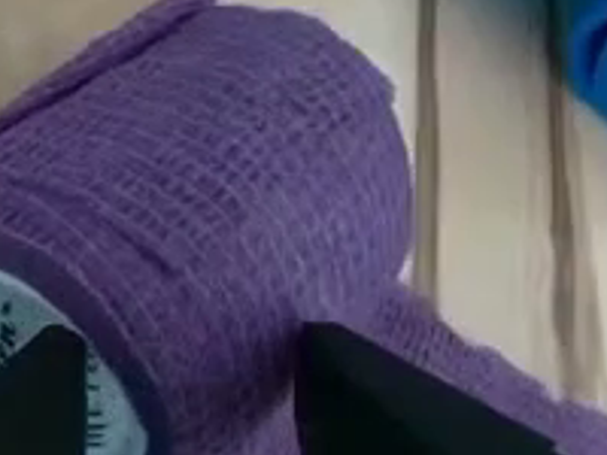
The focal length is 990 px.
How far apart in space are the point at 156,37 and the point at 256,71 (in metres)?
0.016

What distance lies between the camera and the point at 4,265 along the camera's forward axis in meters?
0.103

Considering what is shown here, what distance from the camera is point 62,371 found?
0.088 metres

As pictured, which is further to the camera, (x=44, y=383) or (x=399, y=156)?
(x=399, y=156)

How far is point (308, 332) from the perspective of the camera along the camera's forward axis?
0.103 metres

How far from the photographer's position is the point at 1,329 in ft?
0.366

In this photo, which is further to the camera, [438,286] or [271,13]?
[438,286]

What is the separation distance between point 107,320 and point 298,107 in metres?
0.037

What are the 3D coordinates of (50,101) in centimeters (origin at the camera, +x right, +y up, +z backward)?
(-3.1, 1.5, -11.6)

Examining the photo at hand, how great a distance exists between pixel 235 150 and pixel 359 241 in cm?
2.0

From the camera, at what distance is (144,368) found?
99 mm

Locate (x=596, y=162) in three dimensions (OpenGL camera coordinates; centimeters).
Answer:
(5.7, 1.4, -21.8)

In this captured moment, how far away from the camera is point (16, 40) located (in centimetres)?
15.3

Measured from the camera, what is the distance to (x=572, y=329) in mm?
201

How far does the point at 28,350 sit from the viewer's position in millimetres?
92

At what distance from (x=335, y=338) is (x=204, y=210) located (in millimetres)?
19

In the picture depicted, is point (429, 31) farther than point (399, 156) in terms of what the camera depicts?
Yes
